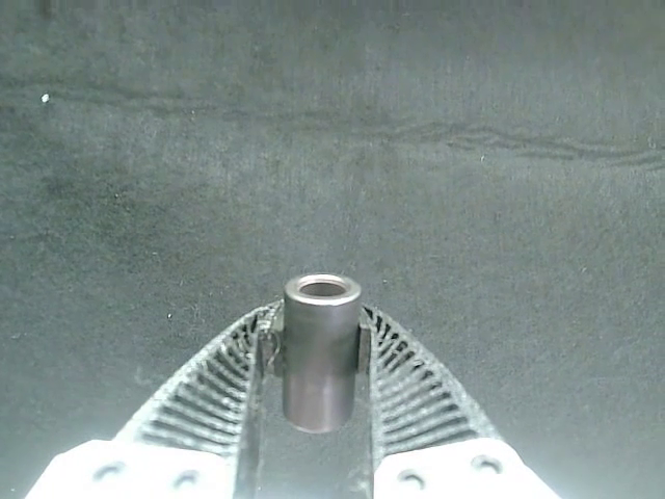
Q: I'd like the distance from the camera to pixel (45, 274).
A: The camera is 0.228 m from pixel (45, 274).
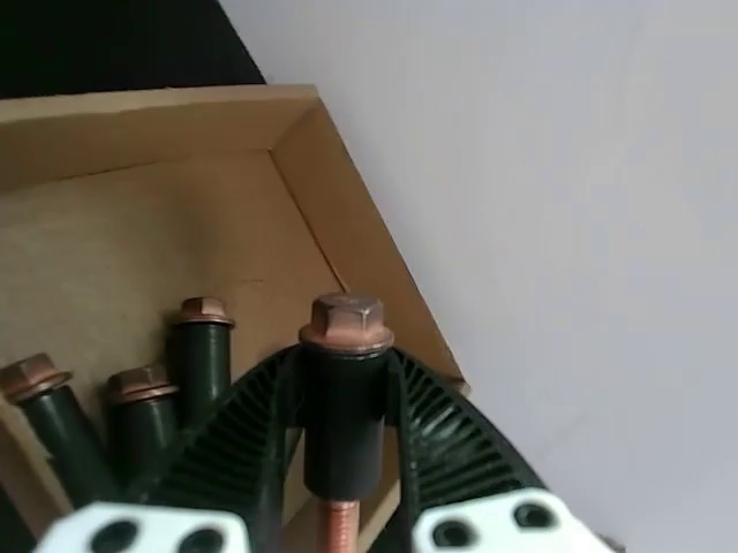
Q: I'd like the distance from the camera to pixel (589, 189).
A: The camera is 0.213 m from pixel (589, 189).
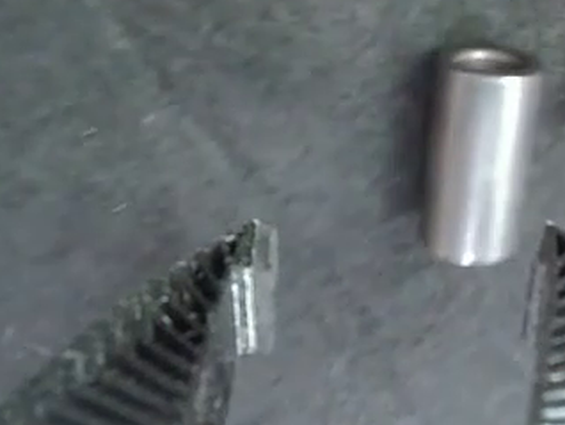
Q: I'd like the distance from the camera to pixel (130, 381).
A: The camera is 0.100 m from pixel (130, 381).
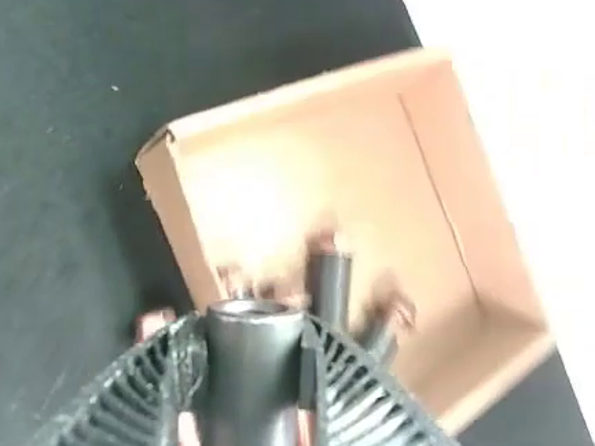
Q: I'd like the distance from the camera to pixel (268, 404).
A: The camera is 0.120 m from pixel (268, 404).
